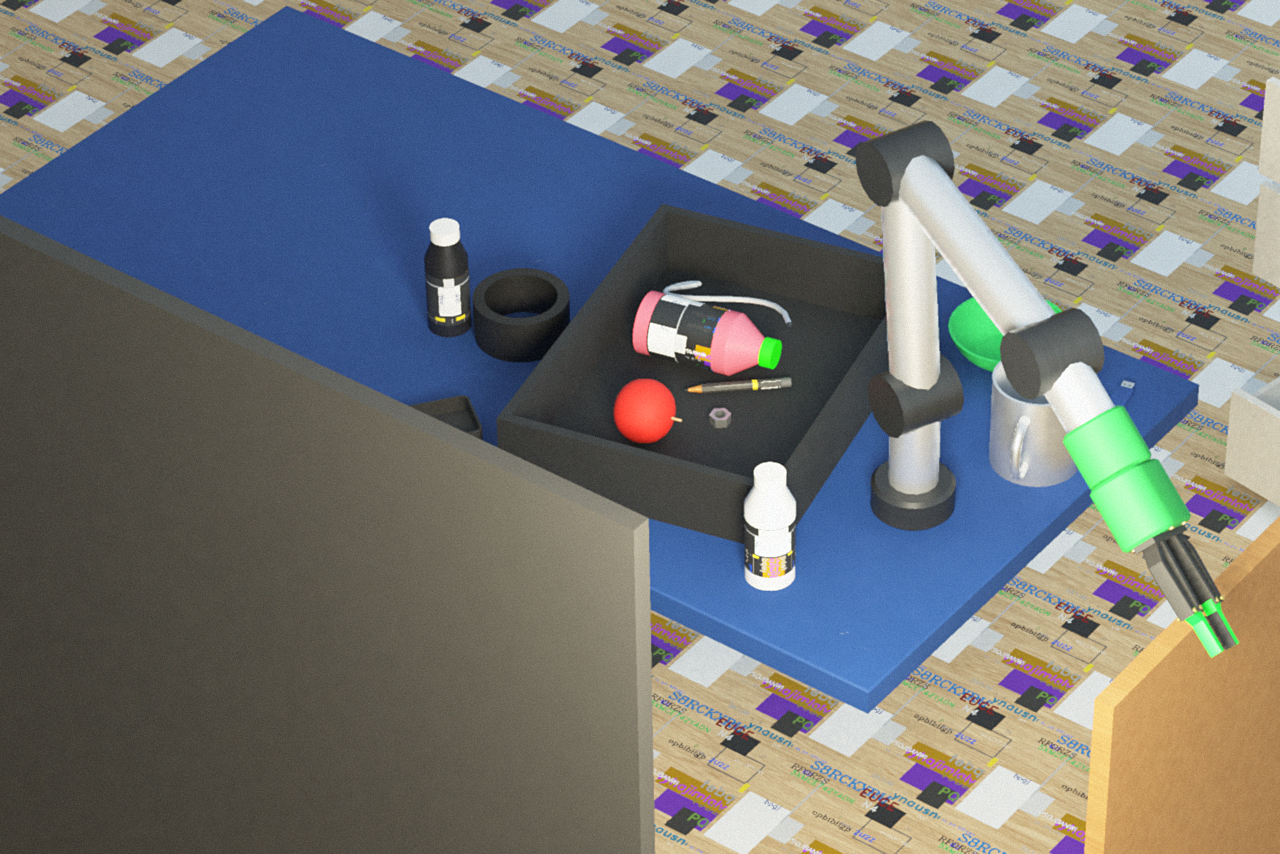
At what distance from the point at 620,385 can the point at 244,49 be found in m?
0.78

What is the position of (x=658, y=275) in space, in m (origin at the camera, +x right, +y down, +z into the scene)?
(0.019, -0.159, 4.454)

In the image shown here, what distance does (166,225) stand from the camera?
179.43 inches

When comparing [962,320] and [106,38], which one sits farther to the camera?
[106,38]

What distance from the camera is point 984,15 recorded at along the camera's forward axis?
6.53 m

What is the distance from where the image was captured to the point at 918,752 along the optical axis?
5205 millimetres

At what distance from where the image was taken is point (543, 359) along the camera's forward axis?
13.883 feet

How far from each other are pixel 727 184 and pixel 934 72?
43.1 cm

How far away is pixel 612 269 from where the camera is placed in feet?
14.28

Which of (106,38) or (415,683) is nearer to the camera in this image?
(415,683)

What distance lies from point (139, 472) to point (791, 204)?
2.41 meters

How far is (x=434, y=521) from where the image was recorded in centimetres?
360.8

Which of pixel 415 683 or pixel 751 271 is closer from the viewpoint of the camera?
pixel 415 683

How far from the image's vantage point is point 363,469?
3.63 m

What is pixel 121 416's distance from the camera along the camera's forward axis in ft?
12.54

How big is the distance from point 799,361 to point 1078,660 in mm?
1128

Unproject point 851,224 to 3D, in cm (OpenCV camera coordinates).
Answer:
(30.4, -29.2, 609.8)
